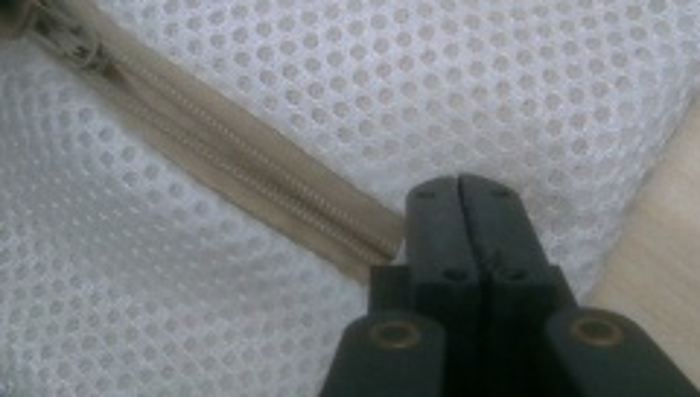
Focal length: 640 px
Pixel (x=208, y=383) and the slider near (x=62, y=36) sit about 0.074 m from each other.
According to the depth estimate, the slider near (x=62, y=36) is 0.126 m from the camera.
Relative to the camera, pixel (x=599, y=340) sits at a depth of 0.062 m.
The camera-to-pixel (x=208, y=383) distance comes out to 0.098 m.
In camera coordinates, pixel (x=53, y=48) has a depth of 0.126 m.
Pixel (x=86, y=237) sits 0.107 m from the camera.
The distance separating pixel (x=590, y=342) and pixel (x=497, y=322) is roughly 0.011 m.
